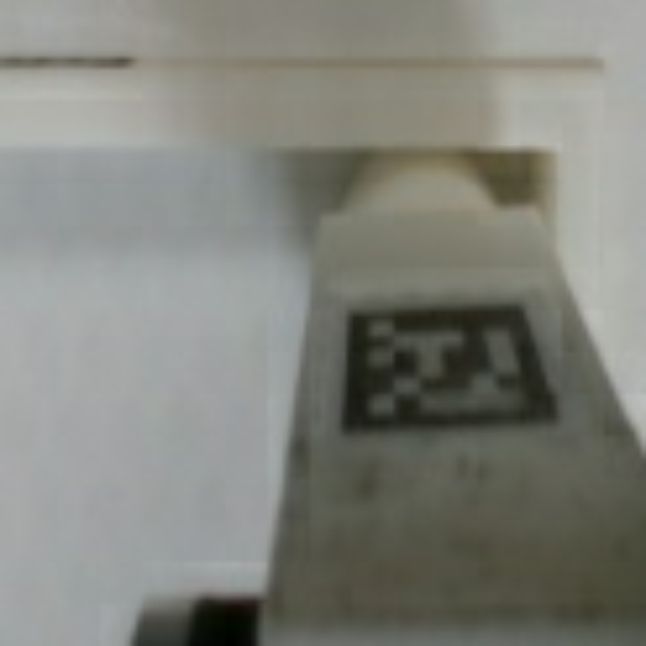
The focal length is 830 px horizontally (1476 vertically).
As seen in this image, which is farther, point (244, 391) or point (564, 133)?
point (244, 391)

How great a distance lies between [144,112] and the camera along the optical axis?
120 millimetres

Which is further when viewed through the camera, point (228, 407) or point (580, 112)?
point (228, 407)

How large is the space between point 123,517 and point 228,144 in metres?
0.056

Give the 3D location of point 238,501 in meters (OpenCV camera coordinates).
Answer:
(-0.015, 0.018, 0.155)

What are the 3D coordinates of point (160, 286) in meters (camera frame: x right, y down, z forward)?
(-0.029, -0.004, 0.150)

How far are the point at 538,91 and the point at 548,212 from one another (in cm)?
1.0

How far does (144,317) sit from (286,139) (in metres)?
0.044

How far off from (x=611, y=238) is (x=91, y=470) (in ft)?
0.311

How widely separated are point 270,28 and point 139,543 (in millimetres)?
67

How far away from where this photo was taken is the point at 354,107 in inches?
4.60

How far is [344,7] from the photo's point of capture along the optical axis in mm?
115

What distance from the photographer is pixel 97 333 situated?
6.00 inches

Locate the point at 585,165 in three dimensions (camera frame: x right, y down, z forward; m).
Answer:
(0.037, -0.013, 0.115)

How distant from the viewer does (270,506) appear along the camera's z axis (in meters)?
0.155

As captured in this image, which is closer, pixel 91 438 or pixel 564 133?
pixel 564 133

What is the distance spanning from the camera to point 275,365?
0.151m

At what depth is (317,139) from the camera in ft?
0.388

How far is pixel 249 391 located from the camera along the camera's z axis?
152mm

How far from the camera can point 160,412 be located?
154 millimetres
